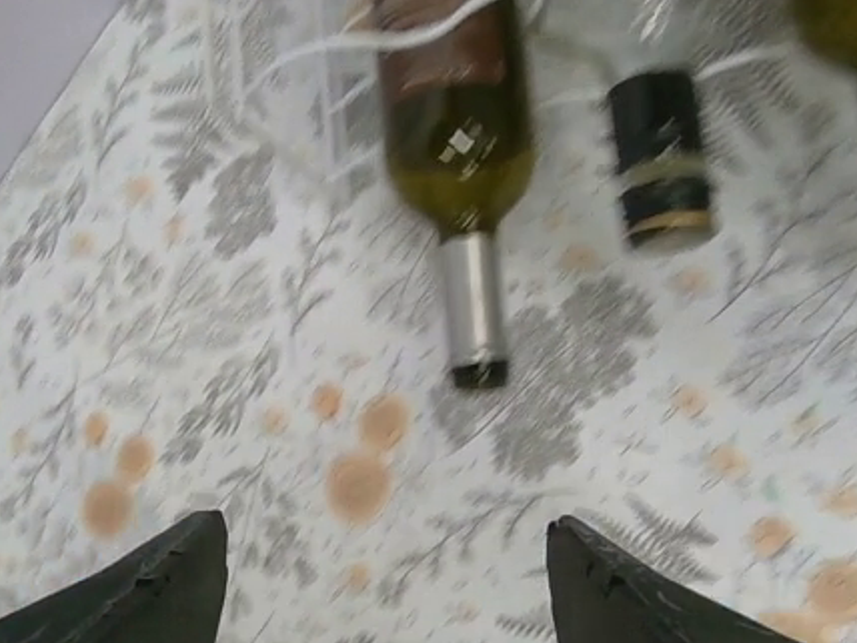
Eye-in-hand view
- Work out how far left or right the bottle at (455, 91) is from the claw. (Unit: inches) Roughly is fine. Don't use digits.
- right by one inch
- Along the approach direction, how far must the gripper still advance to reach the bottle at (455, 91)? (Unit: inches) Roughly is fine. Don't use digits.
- ten inches
